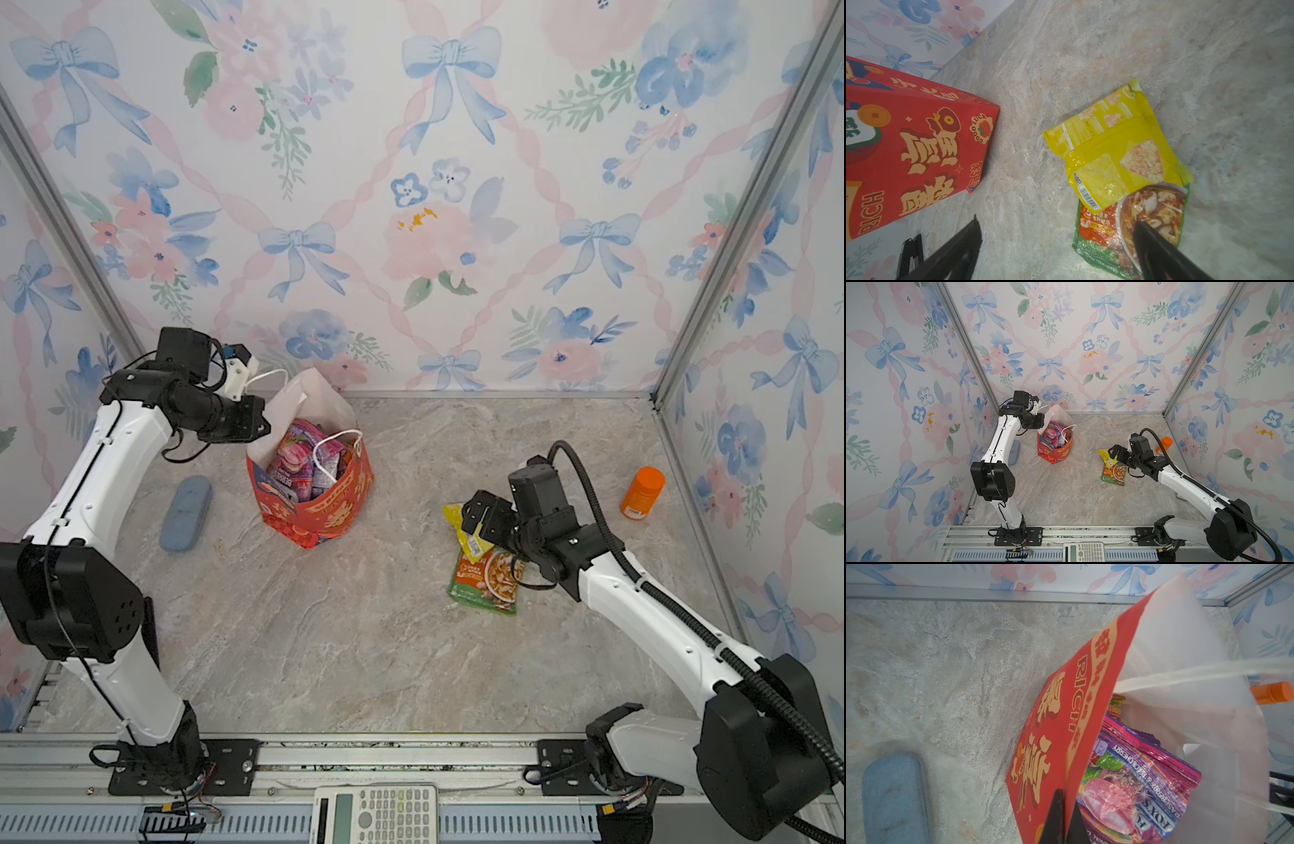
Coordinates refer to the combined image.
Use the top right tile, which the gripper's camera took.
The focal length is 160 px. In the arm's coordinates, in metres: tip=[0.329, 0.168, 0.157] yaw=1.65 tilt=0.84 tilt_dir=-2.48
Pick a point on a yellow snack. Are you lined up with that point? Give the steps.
Yellow snack: pixel (1112, 150)
Going straight down, the gripper lands at: (1099, 205)
Gap right in the image ~ 0.019 m
Gap up in the image ~ 0.054 m
Image right, in the arm's axes = (cos(yaw), sin(yaw)) = (cos(1.65), sin(1.65)) = (-0.079, 0.997)
Image up, in the arm's axes = (-sin(yaw), cos(yaw)) = (-0.997, -0.079)
Move = gap right * image right + gap up * image up = 0.019 * (-0.079, 0.997) + 0.054 * (-0.997, -0.079) = (-0.055, 0.015) m
Goal = tip + move = (0.329, 0.168) + (-0.055, 0.015) = (0.274, 0.183) m
Length of the move = sqrt((-0.055)**2 + 0.015**2) = 0.057 m
Lined up (within 0.02 m)? 0.057 >= 0.02, so no
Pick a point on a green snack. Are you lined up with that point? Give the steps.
Green snack: pixel (1098, 233)
Going straight down, the gripper lands at: (1099, 205)
Gap right in the image ~ -0.016 m
Gap up in the image ~ -0.039 m
Image right, in the arm's axes = (cos(yaw), sin(yaw)) = (cos(1.65), sin(1.65)) = (-0.079, 0.997)
Image up, in the arm's axes = (-sin(yaw), cos(yaw)) = (-0.997, -0.079)
Move = gap right * image right + gap up * image up = -0.016 * (-0.079, 0.997) + (-0.039) * (-0.997, -0.079) = (0.040, -0.013) m
Goal = tip + move = (0.329, 0.168) + (0.040, -0.013) = (0.369, 0.155) m
Length of the move = sqrt(0.040**2 + (-0.013)**2) = 0.042 m
Lined up (within 0.02 m)? 0.042 >= 0.02, so no
